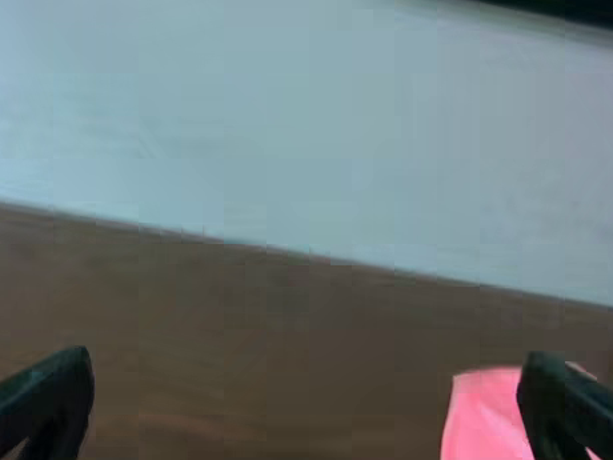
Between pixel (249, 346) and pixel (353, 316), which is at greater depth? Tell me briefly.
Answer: Pixel (353, 316) is farther.
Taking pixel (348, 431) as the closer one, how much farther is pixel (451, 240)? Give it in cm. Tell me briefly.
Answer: Around 27.4 cm deeper.
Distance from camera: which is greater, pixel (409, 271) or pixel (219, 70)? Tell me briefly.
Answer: The farther one is pixel (409, 271).
